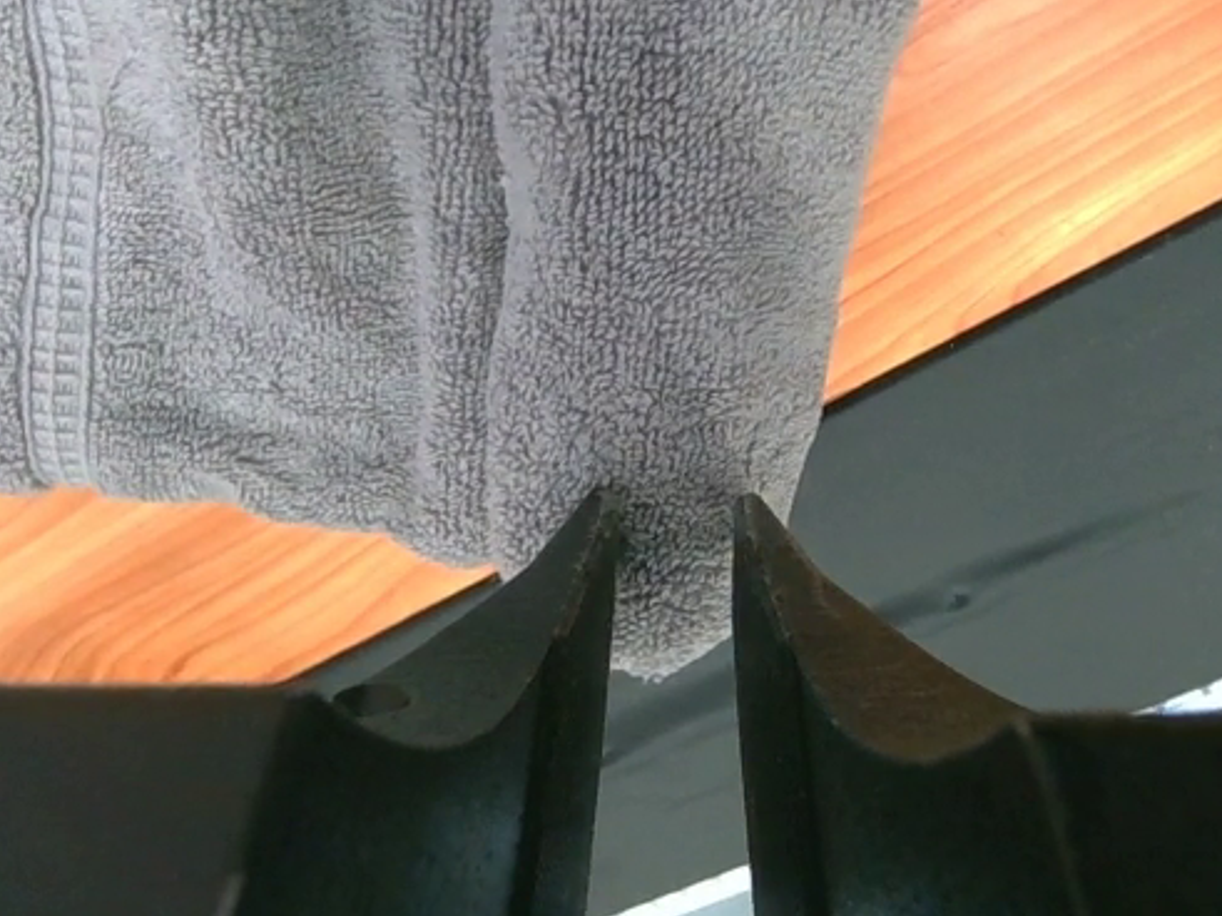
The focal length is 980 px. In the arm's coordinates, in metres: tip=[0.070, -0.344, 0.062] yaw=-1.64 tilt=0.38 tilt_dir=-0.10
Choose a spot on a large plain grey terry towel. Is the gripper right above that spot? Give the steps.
Large plain grey terry towel: pixel (369, 158)
Where the gripper would land: (673, 523)
Gap right in the image ≈ -0.048 m
Gap up in the image ≈ 0.049 m
Image right, in the arm's axes = (cos(yaw), sin(yaw)) = (cos(-1.64), sin(-1.64)) = (-0.069, -0.998)
Image up, in the arm's axes = (-sin(yaw), cos(yaw)) = (0.998, -0.069)
Move = gap right · image right + gap up · image up = -0.048 · (-0.069, -0.998) + 0.049 · (0.998, -0.069) = (0.052, 0.045) m
New position = tip + move = (0.070, -0.344) + (0.052, 0.045) = (0.122, -0.299) m
Length of the move = √(0.052² + 0.045²) = 0.069 m
Lined up (within 0.02 m)? 0.069 ≥ 0.02, so no
